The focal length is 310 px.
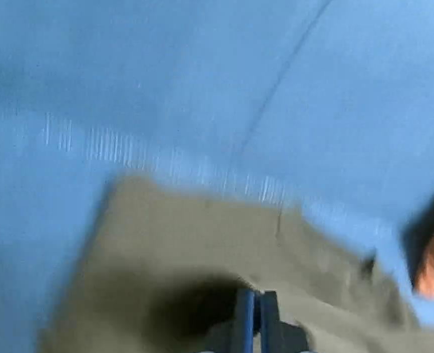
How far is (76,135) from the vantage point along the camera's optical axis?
339 mm

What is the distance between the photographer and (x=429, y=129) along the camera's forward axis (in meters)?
0.44

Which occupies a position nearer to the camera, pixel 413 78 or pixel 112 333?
pixel 112 333

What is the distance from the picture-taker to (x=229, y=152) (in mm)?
444

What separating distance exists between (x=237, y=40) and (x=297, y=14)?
0.08m

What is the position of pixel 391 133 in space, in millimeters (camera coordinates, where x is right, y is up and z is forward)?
(280, 79, 444)

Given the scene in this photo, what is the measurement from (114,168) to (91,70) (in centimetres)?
13.6

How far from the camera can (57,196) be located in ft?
0.92

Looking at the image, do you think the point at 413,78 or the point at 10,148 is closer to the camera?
the point at 10,148

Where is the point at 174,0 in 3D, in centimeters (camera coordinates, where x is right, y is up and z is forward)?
(-5.3, 20.1, 30.9)

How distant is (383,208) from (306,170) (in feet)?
0.70

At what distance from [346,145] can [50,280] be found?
17.36 inches

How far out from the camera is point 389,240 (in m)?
0.53

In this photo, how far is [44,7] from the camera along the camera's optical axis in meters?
0.29

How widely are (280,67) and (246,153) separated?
0.449 feet

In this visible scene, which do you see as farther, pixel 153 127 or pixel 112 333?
pixel 153 127

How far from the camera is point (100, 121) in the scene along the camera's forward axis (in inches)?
14.90

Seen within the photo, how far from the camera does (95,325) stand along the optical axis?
22.0 centimetres

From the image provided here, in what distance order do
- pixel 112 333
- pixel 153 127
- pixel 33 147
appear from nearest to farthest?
pixel 112 333 → pixel 33 147 → pixel 153 127

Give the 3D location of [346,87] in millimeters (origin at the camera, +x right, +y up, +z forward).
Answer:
(177, 130, 395)

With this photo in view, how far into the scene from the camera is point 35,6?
11.23 inches

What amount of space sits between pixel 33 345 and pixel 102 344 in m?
0.06

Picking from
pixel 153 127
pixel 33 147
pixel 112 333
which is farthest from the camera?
pixel 153 127
